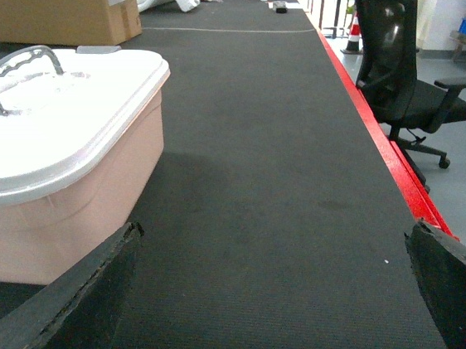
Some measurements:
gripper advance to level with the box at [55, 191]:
12 cm.
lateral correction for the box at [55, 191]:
Left.
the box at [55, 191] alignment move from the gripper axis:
Left 15 cm; down 7 cm.
